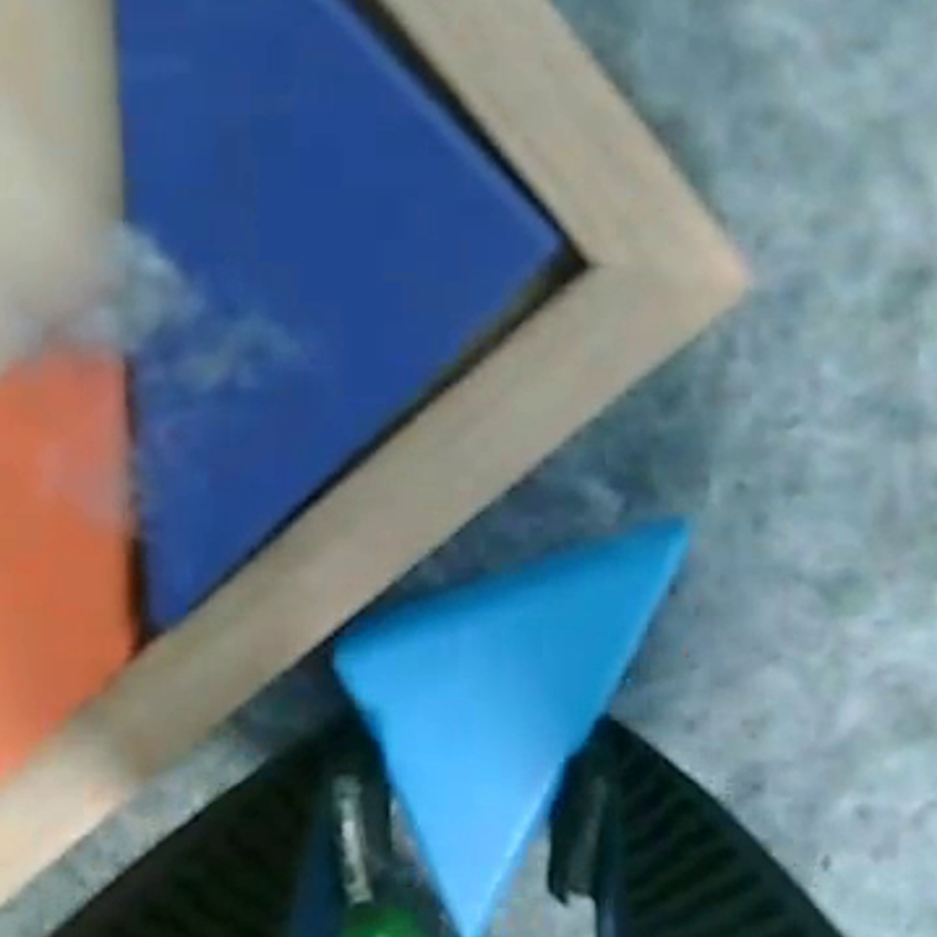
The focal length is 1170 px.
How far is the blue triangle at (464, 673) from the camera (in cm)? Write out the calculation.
Physical size ≈ 2.3 cm
Edges: (366, 620), (586, 739)
Apparent size = √((586 - 366)² + (739 - 620)²) = 250 px
Distance from the camera = focal length · physical size / apparent size = 1170 · 2.3 / 250 = 10.8 cm
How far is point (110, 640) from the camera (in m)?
0.104
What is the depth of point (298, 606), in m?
0.107
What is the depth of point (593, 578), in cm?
10.3
